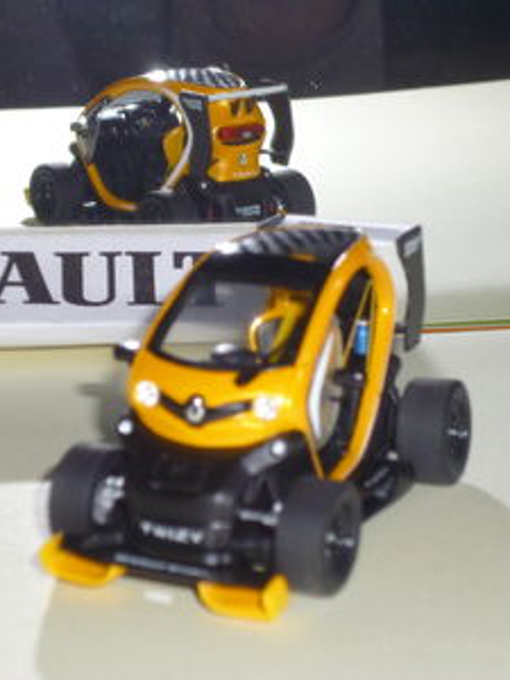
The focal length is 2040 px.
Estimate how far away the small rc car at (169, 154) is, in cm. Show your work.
Edges: (24, 194), (312, 189)
Actual size ≈ 5.8 cm
Size in the image = √((312 - 24)² + (194 - 189)²) = 288 px
Distance = focal length · actual size / size in the image = 2040 · 5.8 / 288 = 41.1 cm
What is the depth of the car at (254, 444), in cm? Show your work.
Edges: (53, 468), (465, 468)
Actual size ≈ 5.0 cm
Size in the image = 465 - 53 = 412 px
Distance = focal length · actual size / size in the image = 2040 · 5.0 / 412 = 24.8 cm
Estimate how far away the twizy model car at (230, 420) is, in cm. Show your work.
Edges: (53, 468), (465, 468)
Actual size ≈ 5.0 cm
Size in the image = 465 - 53 = 412 px
Distance = focal length · actual size / size in the image = 2040 · 5.0 / 412 = 24.8 cm
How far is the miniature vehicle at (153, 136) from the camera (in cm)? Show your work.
Edges: (24, 194), (311, 184)
Actual size ≈ 5.8 cm
Size in the image = √((311 - 24)² + (194 - 184)²) = 287 px
Distance = focal length · actual size / size in the image = 2040 · 5.8 / 287 = 41.2 cm
